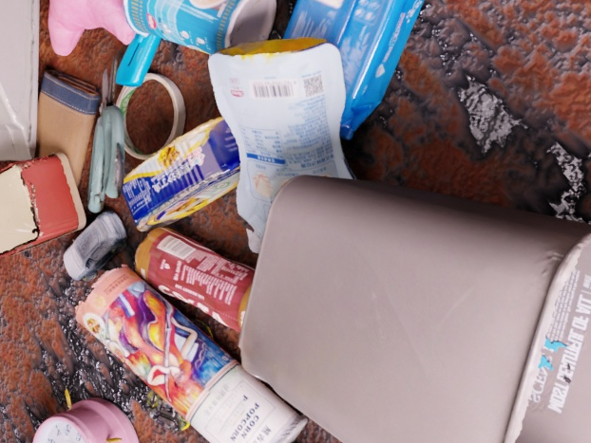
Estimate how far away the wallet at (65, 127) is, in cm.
93.2
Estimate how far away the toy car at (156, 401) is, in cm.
82.2
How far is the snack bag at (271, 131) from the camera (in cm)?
70.0
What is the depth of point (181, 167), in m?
0.767
